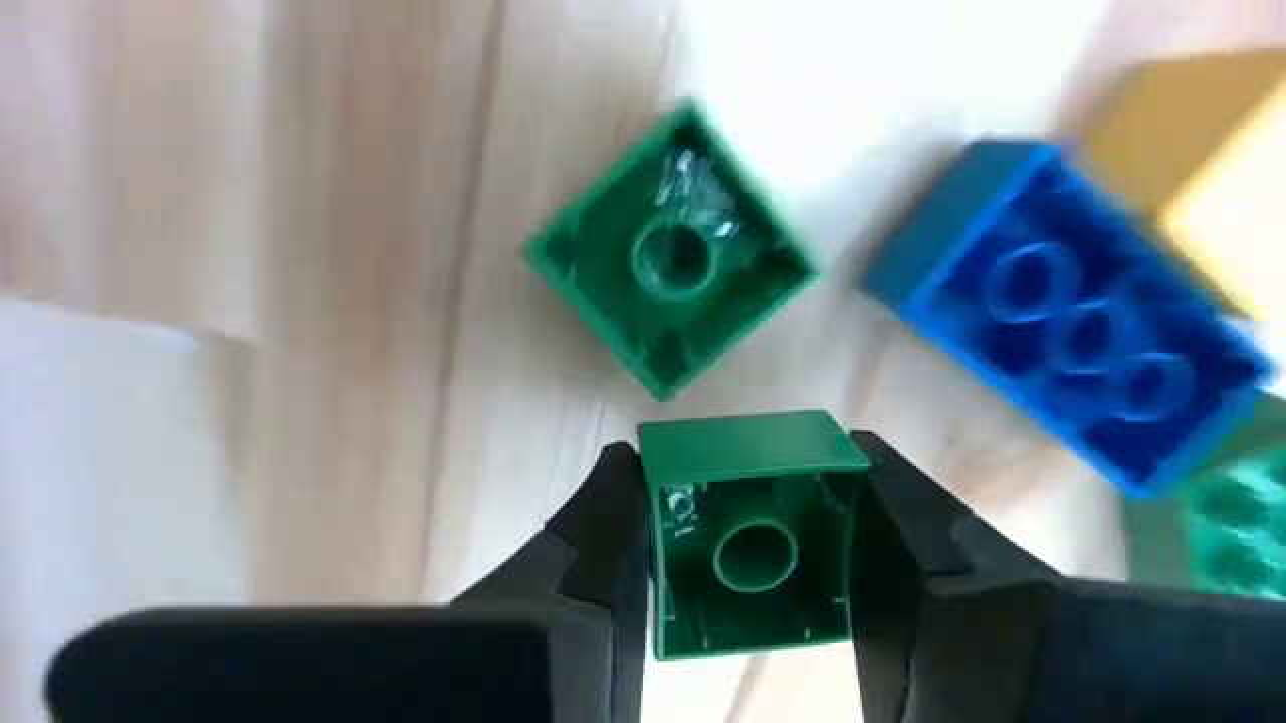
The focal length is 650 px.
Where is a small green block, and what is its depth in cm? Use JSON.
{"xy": [750, 541], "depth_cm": 9.2}
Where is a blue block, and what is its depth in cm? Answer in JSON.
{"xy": [1078, 344], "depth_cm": 10.7}
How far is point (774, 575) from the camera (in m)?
0.090
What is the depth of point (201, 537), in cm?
12.6
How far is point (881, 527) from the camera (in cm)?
7.5
